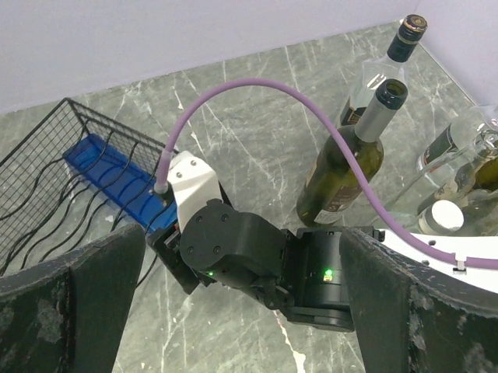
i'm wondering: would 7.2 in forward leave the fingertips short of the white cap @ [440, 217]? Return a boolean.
False

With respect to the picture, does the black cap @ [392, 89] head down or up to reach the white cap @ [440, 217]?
Down

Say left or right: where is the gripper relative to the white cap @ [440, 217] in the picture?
Left

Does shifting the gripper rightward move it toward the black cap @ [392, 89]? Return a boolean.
True

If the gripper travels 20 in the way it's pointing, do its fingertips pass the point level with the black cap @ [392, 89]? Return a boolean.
True

